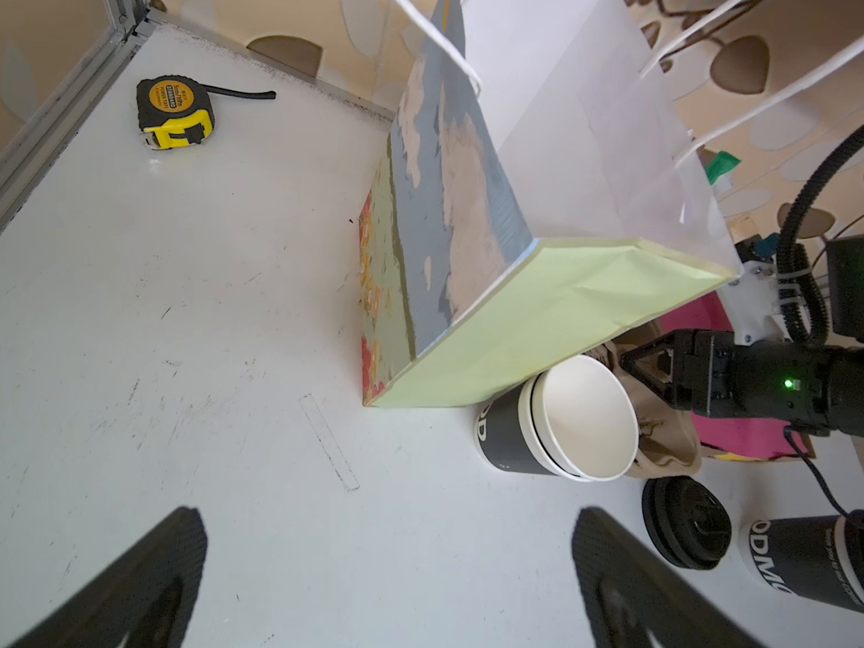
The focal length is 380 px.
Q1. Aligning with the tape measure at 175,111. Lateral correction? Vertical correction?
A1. 22 cm left, then 9 cm up

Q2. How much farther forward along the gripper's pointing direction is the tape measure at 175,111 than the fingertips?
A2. 36 cm

